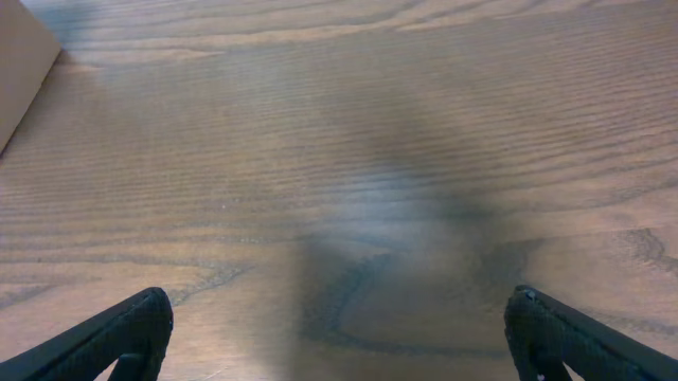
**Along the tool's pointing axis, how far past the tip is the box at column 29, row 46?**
roughly 0.220 m

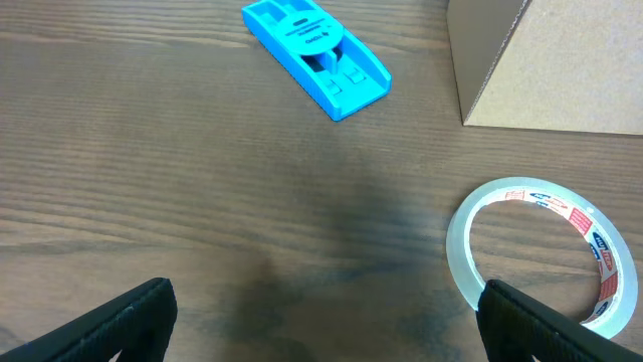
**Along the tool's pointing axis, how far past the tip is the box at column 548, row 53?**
roughly 0.115 m

